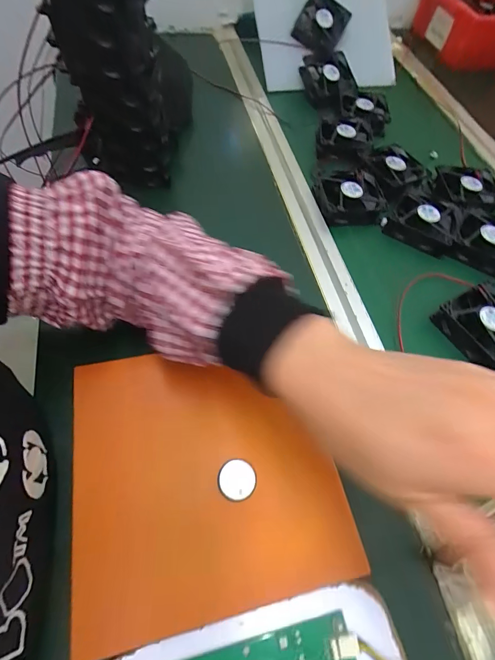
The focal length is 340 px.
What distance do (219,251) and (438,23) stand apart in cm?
83.5

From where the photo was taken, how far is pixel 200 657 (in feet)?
0.70

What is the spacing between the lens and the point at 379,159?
480 mm

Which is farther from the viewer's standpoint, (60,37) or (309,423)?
(60,37)

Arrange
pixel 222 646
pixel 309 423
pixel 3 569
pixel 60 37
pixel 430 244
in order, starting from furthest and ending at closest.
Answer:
pixel 430 244 → pixel 60 37 → pixel 222 646 → pixel 3 569 → pixel 309 423

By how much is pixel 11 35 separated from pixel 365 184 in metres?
0.40

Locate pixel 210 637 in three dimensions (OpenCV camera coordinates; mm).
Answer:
(-24, 202, 220)

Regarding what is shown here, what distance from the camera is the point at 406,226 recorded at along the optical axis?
41.0 cm

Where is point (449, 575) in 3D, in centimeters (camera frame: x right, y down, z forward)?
(15.3, 18.6, 25.4)

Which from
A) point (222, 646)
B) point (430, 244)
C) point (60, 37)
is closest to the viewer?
point (222, 646)

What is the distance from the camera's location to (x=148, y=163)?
41.3 cm

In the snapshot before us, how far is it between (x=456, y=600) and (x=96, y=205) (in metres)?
0.39

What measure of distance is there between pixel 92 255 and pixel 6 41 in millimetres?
228

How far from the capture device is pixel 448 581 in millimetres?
253

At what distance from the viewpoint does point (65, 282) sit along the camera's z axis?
23.2 cm

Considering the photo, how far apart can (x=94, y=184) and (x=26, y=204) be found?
0.05 m

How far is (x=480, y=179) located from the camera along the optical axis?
0.46 metres

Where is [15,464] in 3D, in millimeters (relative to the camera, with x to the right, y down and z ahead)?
(-149, 86, 215)

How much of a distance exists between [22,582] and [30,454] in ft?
0.25

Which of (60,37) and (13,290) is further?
(60,37)

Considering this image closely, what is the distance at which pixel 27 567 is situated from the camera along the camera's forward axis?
213 mm

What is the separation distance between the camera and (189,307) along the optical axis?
0.21 metres

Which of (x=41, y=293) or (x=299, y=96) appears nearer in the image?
(x=41, y=293)
